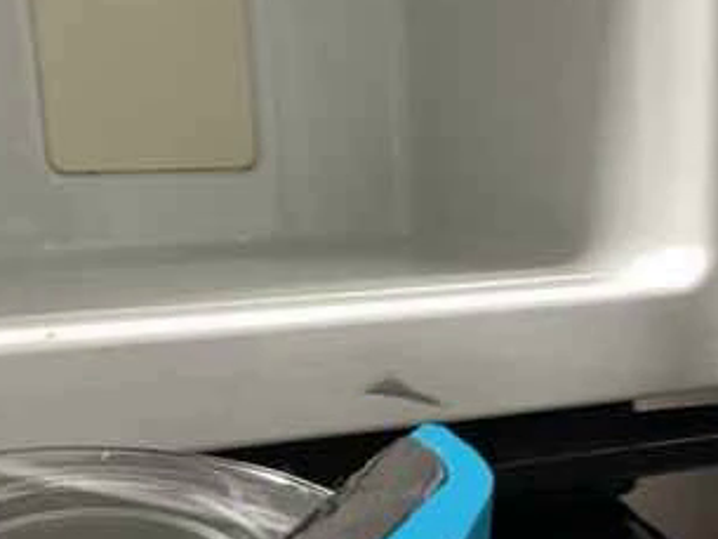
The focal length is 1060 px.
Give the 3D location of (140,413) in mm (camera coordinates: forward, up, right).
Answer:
(269, -36, -55)

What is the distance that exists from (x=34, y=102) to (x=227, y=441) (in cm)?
30.0

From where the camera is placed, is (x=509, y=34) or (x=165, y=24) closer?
(x=509, y=34)

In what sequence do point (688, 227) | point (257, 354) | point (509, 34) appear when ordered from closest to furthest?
point (257, 354), point (688, 227), point (509, 34)

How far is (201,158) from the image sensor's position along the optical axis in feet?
1.78

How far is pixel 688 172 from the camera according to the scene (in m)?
0.32

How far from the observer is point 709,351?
0.31 metres

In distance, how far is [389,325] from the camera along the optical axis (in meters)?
0.29

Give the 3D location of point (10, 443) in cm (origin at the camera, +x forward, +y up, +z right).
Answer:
(26.0, -4.2, -8.4)

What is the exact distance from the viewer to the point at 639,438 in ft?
0.99

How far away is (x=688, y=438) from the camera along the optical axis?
0.30m

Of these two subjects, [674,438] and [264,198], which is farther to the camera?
[264,198]

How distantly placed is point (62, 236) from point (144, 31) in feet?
0.35

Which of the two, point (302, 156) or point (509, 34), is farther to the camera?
point (302, 156)

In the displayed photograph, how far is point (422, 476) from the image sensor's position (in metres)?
0.11

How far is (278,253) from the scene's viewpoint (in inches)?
21.01

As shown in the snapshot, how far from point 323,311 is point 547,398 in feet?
0.23

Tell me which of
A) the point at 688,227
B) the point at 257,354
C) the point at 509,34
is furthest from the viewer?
the point at 509,34

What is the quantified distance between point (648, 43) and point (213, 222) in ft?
0.90

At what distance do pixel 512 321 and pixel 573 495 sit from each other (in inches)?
2.70

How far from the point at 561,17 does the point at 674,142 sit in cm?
9.7

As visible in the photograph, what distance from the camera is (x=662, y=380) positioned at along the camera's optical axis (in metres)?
0.31

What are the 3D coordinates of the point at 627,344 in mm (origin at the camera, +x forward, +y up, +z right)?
(308, -22, 79)
